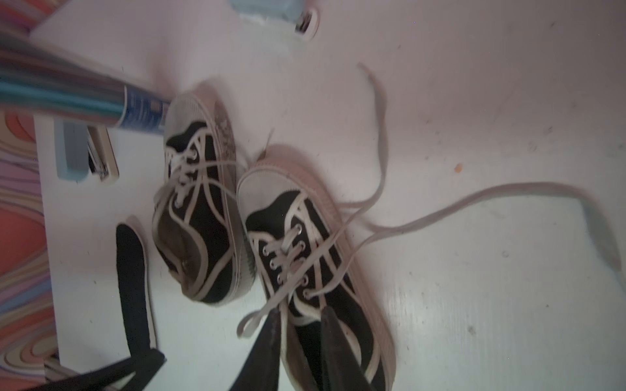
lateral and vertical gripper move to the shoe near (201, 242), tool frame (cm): 10.8 left and 5.4 down
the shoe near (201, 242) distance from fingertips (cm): 17.0
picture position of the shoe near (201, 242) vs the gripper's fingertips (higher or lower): higher
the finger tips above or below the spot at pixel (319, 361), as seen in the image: above
